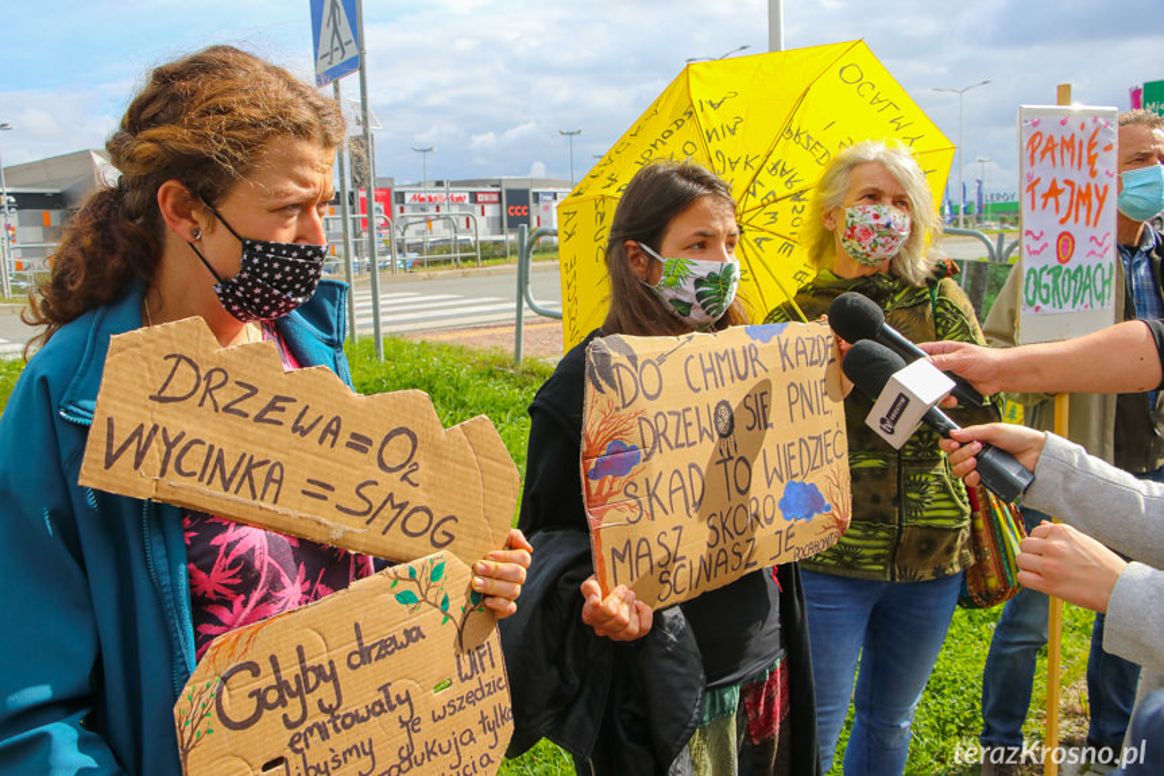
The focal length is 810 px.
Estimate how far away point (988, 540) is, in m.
2.40
